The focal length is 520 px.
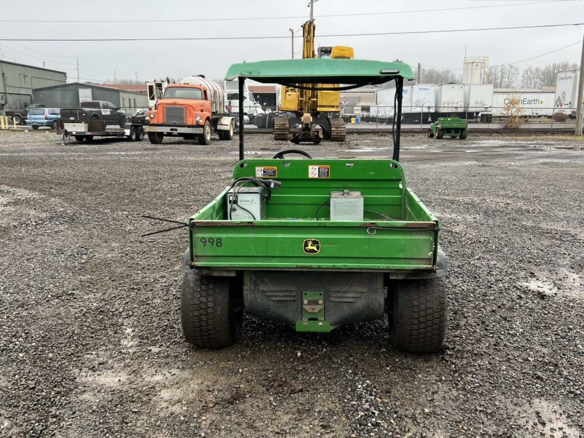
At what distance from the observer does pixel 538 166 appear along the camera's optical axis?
15430 millimetres

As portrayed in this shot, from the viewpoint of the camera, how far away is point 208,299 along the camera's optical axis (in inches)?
138

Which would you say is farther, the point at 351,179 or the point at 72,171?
the point at 72,171

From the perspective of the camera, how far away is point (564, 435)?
2.81 m

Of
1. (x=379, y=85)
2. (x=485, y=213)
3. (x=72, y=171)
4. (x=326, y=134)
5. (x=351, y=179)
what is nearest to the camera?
(x=351, y=179)

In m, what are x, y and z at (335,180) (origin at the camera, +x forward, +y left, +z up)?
(4.90, -0.41, 0.36)

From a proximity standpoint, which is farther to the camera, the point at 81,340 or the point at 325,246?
the point at 81,340

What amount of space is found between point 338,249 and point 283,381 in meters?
0.92

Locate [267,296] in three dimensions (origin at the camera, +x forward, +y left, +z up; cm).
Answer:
(352, 17, -52)

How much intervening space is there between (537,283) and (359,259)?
9.32 feet

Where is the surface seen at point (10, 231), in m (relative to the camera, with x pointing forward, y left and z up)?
(7.05, 3.81, -0.17)

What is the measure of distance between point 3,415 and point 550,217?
25.7ft

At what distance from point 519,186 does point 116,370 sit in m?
10.1

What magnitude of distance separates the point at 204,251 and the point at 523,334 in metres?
2.56

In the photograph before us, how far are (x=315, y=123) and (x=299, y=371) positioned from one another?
15914 mm

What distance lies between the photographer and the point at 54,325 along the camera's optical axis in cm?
412

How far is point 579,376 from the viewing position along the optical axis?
3.41m

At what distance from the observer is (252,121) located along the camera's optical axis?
128ft

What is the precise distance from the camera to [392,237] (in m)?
3.19

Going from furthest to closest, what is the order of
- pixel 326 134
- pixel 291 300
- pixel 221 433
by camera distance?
pixel 326 134 > pixel 291 300 > pixel 221 433

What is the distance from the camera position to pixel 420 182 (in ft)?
38.7

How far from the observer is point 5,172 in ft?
41.1

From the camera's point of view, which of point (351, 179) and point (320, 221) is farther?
point (351, 179)
